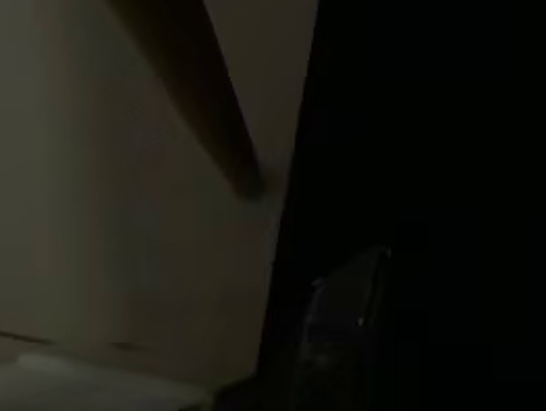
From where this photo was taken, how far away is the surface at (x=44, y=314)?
0.763 metres

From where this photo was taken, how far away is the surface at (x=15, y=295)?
0.772 metres

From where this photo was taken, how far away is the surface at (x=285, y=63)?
0.734 metres

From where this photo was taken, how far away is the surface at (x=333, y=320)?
0.087 metres

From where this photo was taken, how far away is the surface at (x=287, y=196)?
0.710 metres

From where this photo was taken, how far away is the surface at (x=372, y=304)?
0.090 metres

